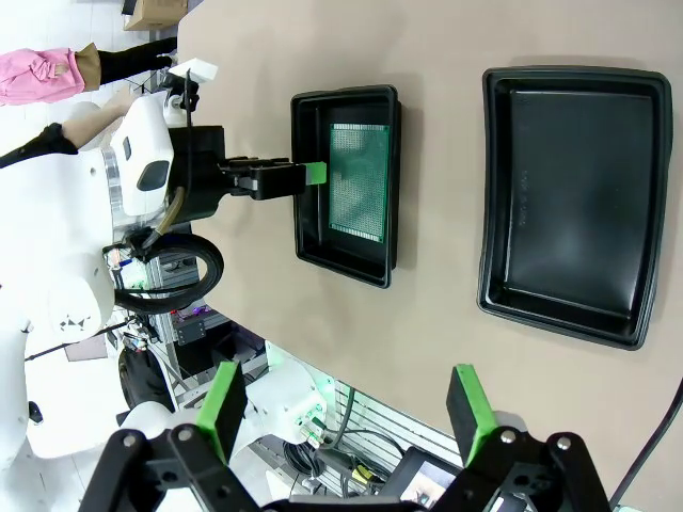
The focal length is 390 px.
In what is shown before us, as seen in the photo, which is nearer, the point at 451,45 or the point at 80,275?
the point at 80,275

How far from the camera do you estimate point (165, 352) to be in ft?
7.04

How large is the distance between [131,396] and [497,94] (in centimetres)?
196.6

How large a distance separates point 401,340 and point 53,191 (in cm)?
36.3

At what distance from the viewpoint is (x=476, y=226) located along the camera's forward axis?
1.031 ft

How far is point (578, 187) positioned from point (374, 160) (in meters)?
0.20

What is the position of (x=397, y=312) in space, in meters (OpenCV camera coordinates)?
(0.060, 0.049, 0.404)

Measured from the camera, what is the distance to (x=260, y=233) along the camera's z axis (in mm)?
553

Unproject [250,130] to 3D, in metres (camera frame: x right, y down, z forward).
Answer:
(-0.129, -0.192, 0.507)

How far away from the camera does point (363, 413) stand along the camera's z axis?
72.0 cm

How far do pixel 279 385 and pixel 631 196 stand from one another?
716 mm

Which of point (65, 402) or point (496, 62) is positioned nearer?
point (496, 62)

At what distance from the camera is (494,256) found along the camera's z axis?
28.1 cm

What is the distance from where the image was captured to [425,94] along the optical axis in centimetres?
31.1

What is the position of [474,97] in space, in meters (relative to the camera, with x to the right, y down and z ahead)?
(0.110, -0.140, 0.281)

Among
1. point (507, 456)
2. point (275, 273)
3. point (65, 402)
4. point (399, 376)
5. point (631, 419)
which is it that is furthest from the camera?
point (65, 402)

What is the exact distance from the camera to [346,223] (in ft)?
1.39

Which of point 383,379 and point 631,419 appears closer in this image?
point 631,419

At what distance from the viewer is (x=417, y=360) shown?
402mm

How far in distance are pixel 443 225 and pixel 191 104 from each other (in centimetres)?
25.2

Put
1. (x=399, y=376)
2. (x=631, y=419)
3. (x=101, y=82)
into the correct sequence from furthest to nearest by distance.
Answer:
(x=101, y=82)
(x=399, y=376)
(x=631, y=419)

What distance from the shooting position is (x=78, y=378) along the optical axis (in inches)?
90.25

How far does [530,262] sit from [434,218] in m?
0.10
